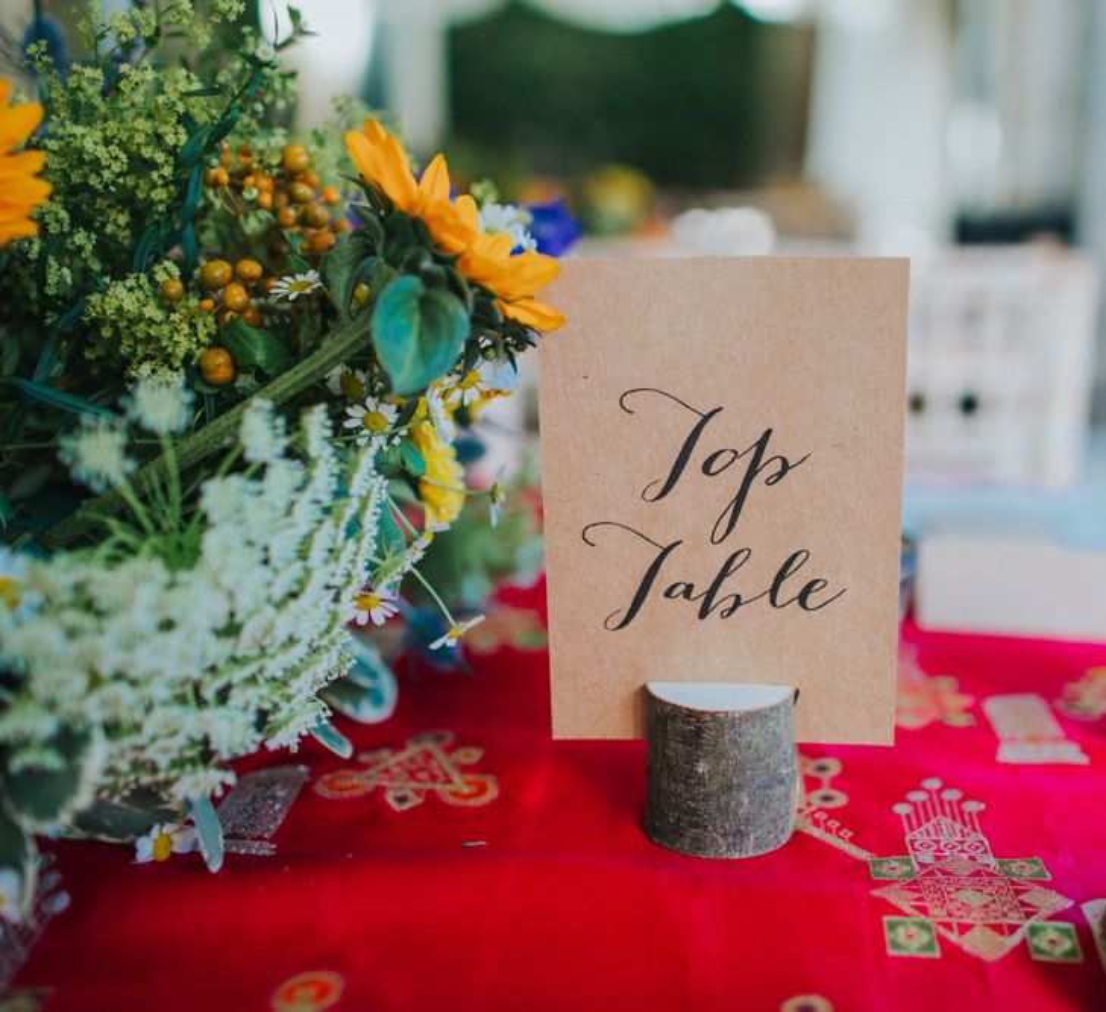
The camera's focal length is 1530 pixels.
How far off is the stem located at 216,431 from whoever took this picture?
497mm
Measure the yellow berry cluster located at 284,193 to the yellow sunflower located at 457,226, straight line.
138mm
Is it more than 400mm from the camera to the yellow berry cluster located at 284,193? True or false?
True
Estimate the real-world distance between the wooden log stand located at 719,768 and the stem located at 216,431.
199mm
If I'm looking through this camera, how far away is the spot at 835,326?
514mm
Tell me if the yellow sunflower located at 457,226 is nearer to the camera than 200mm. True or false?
False
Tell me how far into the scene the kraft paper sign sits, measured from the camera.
530mm
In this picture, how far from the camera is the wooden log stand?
509mm
